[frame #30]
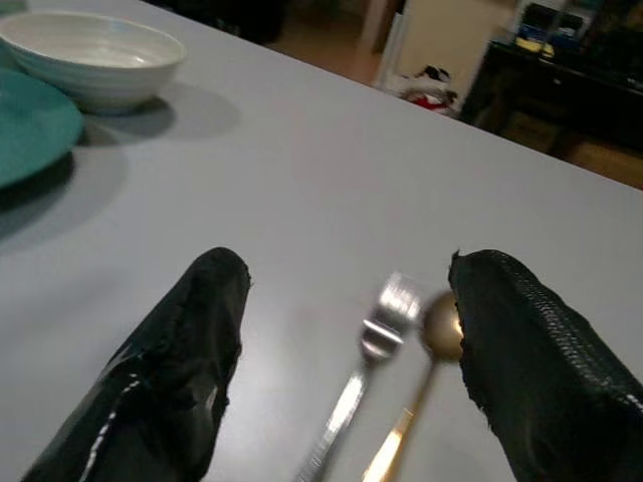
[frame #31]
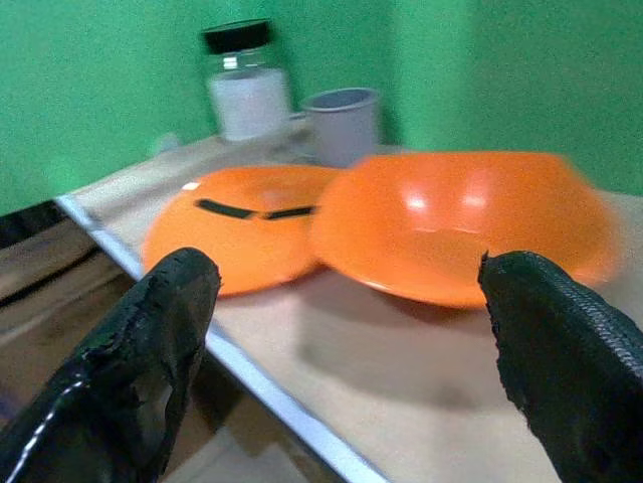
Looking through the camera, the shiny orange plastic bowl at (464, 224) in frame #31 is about 0.316 m away.
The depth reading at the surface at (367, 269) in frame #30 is 0.273 m.
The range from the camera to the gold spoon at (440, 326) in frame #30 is 0.235 m.
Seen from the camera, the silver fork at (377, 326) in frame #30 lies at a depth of 0.232 m.
